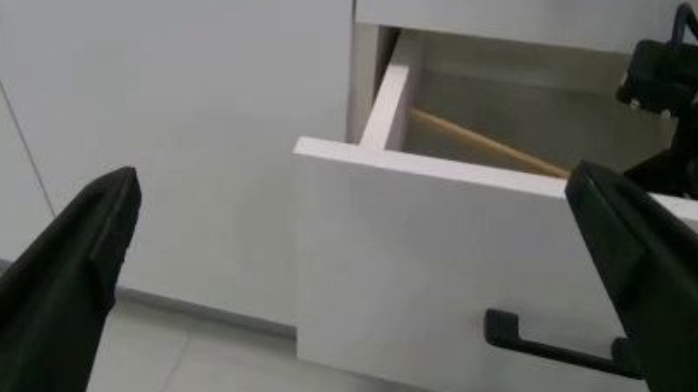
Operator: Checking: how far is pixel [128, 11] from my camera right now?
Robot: The camera is 0.492 m from pixel [128, 11].
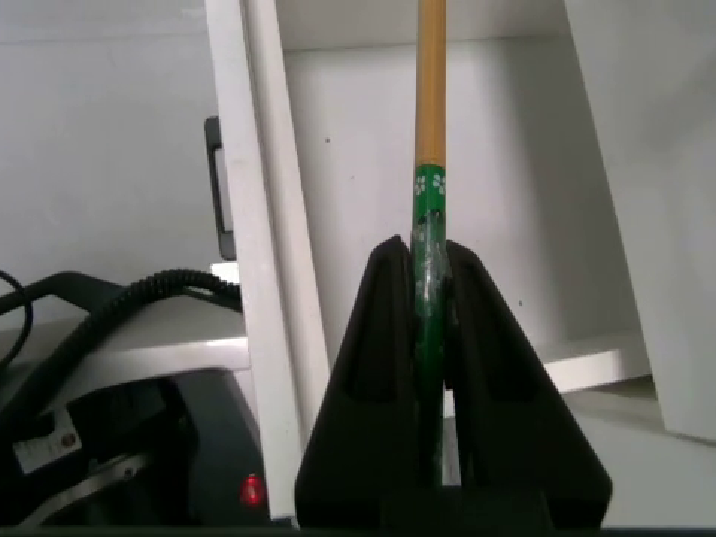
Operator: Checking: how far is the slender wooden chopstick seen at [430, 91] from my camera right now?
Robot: The camera is 0.134 m from the slender wooden chopstick seen at [430, 91].
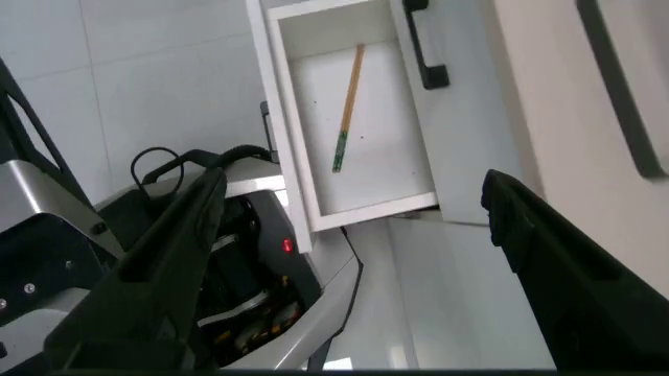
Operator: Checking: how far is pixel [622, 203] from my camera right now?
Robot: The camera is 0.190 m from pixel [622, 203].
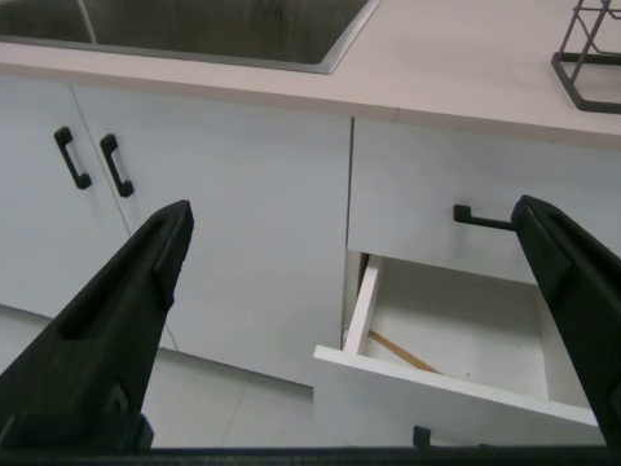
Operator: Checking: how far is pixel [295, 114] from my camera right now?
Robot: The camera is 0.492 m from pixel [295, 114].
